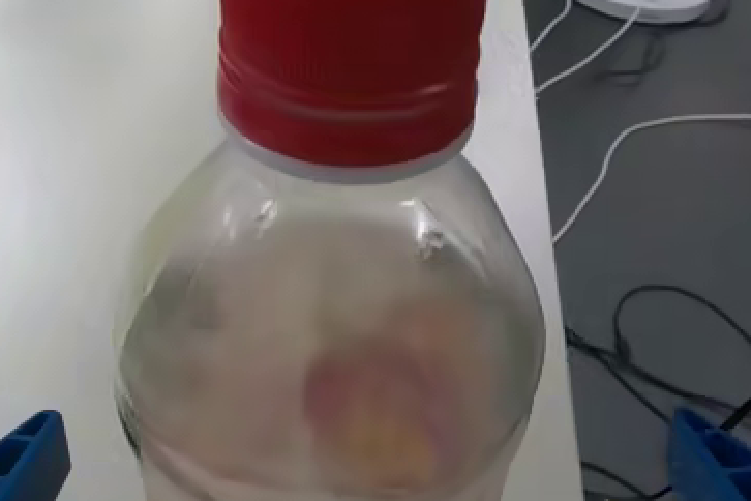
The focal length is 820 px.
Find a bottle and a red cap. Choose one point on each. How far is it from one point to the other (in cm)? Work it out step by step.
Bottle: pixel (327, 384), depth ≈ 10.2 cm
Red cap: pixel (327, 23), depth ≈ 8.2 cm
Offset across the image ≈ 4.1 cm
Depth offset = 10.2 - 8.2 = 2.0 cm
Total distance = √(offset across the image² + depth offset²) = √(4.1² + 2.0²) = 4.6 cm
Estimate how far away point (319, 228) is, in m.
0.098
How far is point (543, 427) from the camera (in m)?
0.294
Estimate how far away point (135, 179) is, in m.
0.393
